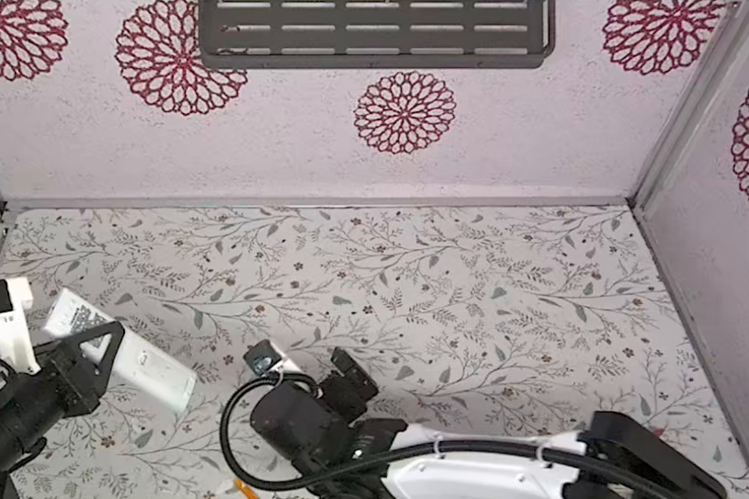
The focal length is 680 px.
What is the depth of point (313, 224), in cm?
121.2
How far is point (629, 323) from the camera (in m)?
1.073
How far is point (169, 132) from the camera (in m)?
1.165
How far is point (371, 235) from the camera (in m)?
1.195
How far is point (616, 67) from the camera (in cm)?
107.7
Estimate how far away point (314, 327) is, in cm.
107.0
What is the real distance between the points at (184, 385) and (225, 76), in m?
0.559
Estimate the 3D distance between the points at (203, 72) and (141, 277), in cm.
34.7
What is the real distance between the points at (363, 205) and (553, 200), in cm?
35.5
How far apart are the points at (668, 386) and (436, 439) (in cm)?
58.6
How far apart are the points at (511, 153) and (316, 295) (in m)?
0.445
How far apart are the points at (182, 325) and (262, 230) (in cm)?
23.5
